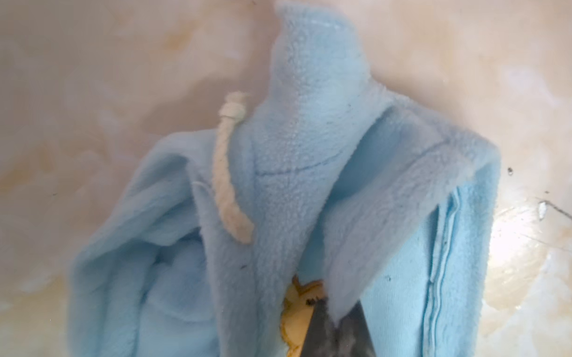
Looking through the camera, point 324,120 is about 0.093 meters away.
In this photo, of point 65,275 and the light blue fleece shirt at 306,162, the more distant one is point 65,275.
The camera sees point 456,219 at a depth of 0.117 meters.
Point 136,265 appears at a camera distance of 0.141 meters.
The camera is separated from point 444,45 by 0.117 meters.
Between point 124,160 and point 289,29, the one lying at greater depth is point 124,160.
